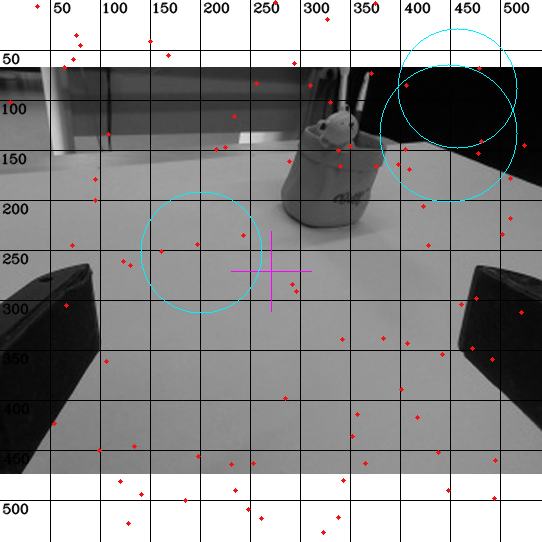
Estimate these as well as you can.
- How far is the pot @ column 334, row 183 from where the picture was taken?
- 32.5 cm.
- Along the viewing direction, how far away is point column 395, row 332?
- 25.3 cm.
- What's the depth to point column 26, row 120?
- 240.4 cm.
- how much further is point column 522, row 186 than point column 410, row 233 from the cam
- 19.3 cm.
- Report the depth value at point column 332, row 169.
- 31.9 cm.
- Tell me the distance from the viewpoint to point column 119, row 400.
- 17.2 cm.
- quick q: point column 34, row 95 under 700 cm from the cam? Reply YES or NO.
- YES.
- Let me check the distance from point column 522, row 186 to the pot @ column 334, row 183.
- 40.7 cm.
